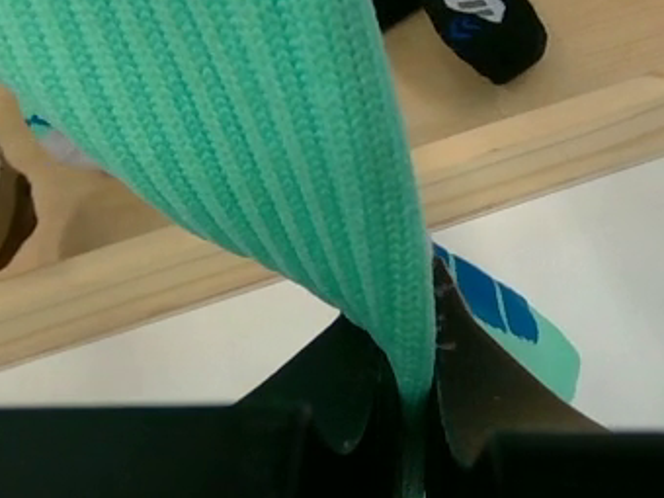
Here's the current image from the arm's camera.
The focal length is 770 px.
the spot at (442, 385) further than 40 millimeters from cam
Answer in JSON. -> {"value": true}
Is the spot at (77, 286) or is the spot at (469, 317) the farther one from the camera? Answer in JSON. -> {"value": "spot at (77, 286)"}
From where the camera stands, is the spot at (59, 36) or the spot at (498, 243) closer? Answer in JSON. -> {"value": "spot at (59, 36)"}
Need the farther of the spot at (100, 198) and the spot at (143, 166) from the camera. Answer in JSON. -> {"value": "spot at (100, 198)"}
